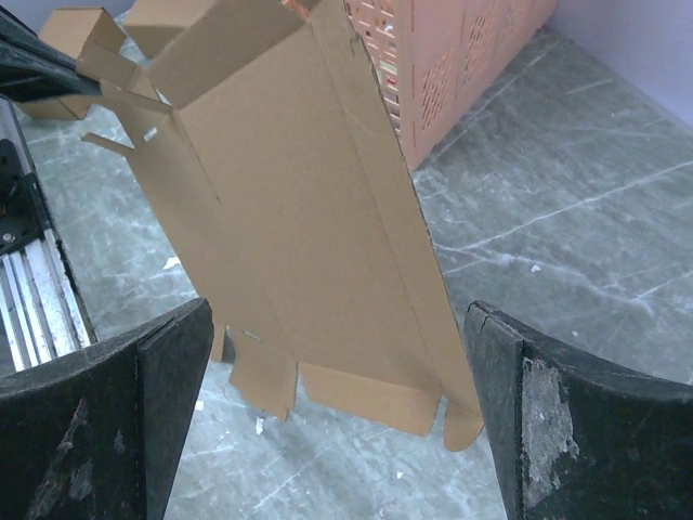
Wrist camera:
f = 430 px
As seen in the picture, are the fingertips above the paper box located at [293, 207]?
no
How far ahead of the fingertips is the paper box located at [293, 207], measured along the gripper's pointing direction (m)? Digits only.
0.09
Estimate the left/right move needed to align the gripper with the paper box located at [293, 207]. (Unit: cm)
3 to the left
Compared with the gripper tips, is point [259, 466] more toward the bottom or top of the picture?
bottom
